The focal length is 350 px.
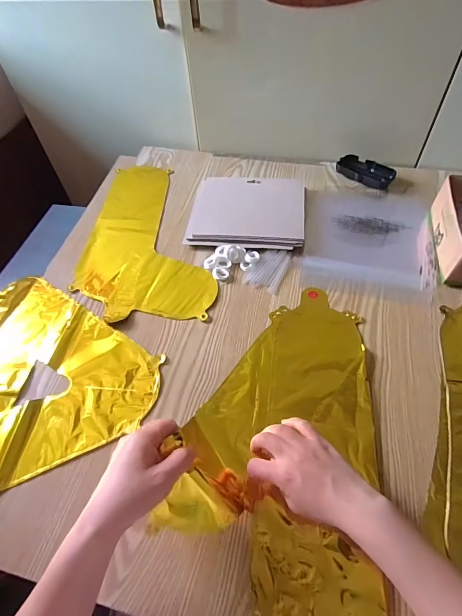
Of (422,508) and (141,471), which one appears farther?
(422,508)

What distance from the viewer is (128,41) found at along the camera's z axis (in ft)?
2.651

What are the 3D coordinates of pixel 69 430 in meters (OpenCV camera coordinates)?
(-0.212, 0.161, 0.437)

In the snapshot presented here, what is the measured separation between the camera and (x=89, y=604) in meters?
0.282

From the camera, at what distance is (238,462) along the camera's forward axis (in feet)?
1.299

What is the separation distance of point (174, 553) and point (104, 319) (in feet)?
1.103

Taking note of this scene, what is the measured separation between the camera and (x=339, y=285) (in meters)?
0.564

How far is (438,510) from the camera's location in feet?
1.207

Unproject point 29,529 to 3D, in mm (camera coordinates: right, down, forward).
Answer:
(-226, 250, 368)

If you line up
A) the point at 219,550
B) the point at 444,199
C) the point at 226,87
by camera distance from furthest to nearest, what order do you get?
the point at 226,87 → the point at 444,199 → the point at 219,550

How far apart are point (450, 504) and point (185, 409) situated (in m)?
0.315

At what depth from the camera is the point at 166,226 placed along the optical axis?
2.208 ft

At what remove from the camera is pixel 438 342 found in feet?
1.612

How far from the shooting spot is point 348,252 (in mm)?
608

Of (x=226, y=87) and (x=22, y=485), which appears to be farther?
(x=226, y=87)

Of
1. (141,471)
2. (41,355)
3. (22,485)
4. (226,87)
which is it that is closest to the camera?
(141,471)

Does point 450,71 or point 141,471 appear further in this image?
point 450,71

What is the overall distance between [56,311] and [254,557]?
0.448 m

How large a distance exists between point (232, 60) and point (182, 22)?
0.105 m

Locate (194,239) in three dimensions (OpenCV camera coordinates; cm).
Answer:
(-6.7, -12.0, 62.5)

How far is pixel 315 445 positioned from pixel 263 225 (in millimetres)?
400

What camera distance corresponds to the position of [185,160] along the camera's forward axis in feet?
2.623

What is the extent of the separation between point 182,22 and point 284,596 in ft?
2.832
